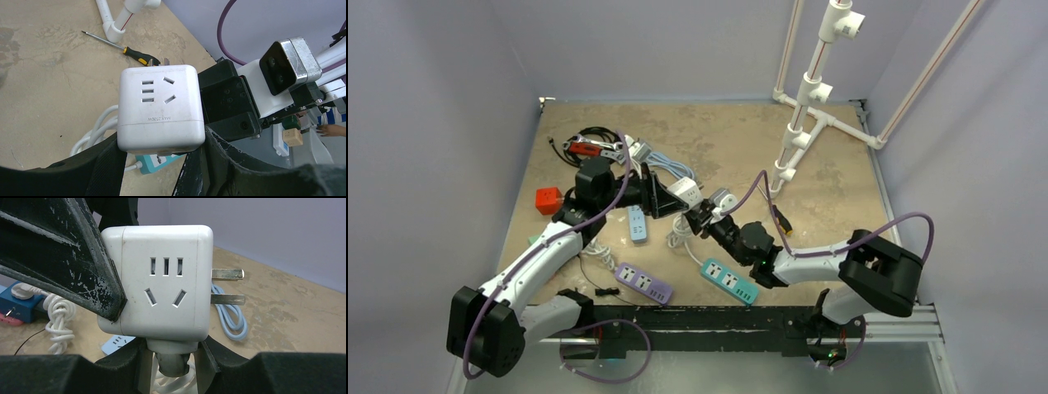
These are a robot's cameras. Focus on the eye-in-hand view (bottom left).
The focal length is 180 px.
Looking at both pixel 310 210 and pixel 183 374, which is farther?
pixel 310 210

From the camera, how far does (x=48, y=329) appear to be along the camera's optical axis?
31.2 cm

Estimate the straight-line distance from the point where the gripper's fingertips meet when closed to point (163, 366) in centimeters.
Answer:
4.8

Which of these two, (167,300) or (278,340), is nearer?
(167,300)

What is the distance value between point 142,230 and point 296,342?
0.390 m

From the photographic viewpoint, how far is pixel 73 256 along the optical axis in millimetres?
77

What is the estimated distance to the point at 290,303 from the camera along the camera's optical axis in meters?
0.437

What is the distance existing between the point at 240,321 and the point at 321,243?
1.194ft

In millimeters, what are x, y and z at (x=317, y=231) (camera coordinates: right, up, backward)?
(381, 181, -472)

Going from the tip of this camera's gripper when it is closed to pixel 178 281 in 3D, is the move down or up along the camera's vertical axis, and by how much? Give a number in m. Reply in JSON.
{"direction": "up", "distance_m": 0.034}

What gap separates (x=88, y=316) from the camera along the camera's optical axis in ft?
1.351

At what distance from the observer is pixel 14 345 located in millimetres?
352

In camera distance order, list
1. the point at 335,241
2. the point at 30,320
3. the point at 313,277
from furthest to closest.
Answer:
the point at 313,277 → the point at 335,241 → the point at 30,320

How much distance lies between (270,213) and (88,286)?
0.608 meters

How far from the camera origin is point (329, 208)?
0.436m

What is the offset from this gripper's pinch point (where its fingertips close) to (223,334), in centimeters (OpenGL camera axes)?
(10.0, -4.8, -22.0)

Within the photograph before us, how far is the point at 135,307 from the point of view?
0.289ft

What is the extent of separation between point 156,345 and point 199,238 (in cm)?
5.9

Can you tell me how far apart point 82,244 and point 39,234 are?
2.1 centimetres

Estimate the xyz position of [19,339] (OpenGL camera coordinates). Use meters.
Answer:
(-0.326, -0.085, -0.362)

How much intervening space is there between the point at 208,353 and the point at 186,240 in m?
0.055

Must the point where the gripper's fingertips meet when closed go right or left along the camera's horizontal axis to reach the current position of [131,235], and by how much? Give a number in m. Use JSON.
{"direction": "left", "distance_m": 0.020}

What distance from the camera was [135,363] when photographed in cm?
7.7

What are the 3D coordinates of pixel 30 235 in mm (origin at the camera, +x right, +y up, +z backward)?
(-65, 28, -78)

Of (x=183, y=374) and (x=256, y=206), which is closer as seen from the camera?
(x=183, y=374)

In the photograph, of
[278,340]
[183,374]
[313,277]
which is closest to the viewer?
[183,374]

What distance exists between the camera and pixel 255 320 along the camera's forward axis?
1.300 ft
